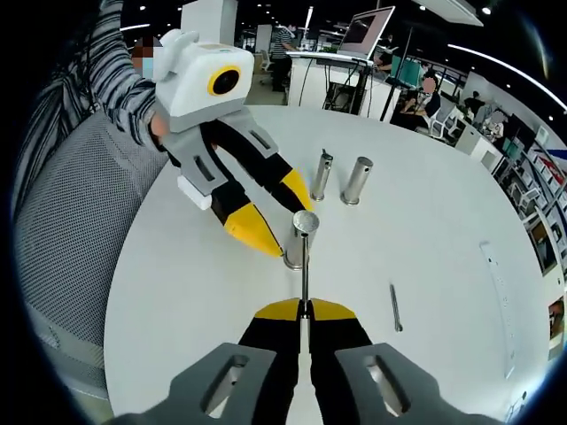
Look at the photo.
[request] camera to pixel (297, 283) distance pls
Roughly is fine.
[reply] 17 cm.
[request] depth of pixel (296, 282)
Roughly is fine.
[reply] 17 cm.
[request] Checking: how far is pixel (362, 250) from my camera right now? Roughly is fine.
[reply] 20 cm.
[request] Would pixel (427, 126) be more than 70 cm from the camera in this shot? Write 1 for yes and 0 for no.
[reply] 1
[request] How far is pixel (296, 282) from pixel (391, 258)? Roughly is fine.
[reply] 11 cm.
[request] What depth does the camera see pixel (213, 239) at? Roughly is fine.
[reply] 19 cm.
